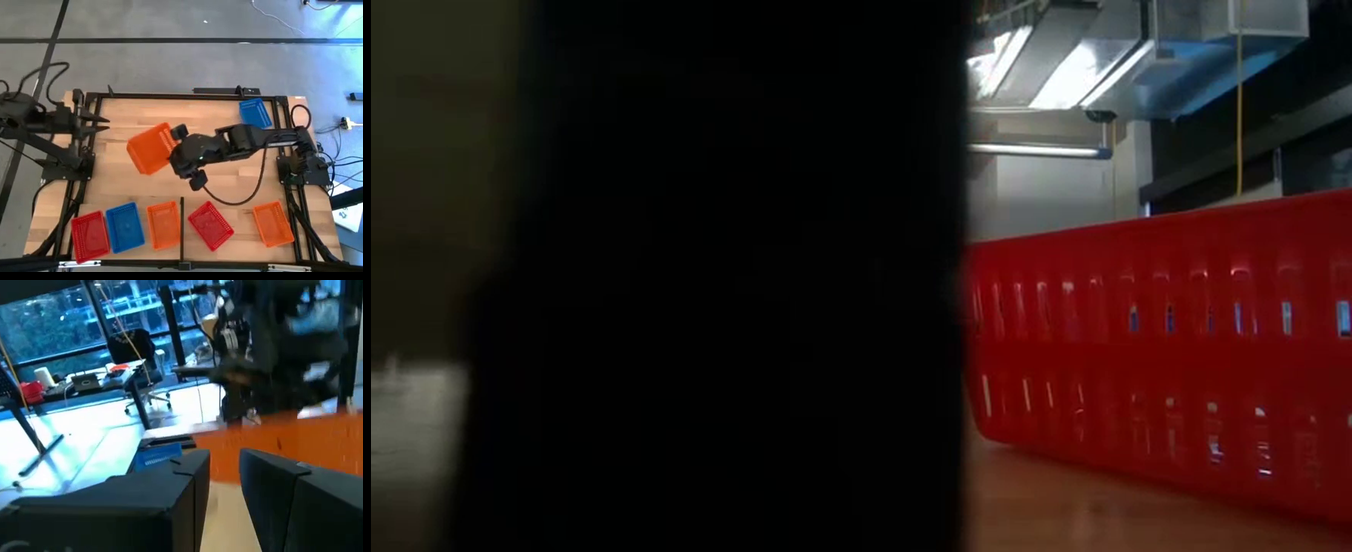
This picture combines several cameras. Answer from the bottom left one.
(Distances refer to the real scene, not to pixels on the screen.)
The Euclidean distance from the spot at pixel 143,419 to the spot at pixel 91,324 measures 5 ft.
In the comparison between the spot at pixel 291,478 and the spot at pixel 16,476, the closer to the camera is the spot at pixel 291,478.
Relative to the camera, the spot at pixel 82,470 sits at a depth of 8 ft.
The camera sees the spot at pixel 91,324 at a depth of 10 ft.
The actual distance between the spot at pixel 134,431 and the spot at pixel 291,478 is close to 10 ft.
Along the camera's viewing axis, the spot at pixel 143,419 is 9 ft out.
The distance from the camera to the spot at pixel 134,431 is 10 ft.
